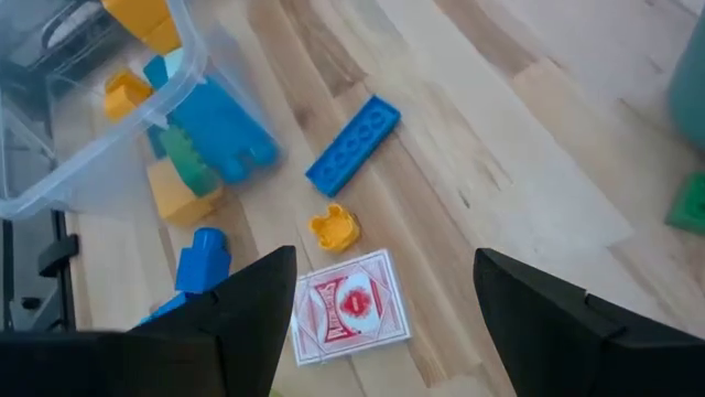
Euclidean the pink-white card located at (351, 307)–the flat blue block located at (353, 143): 140 mm
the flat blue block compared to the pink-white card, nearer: the pink-white card
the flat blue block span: 99 mm
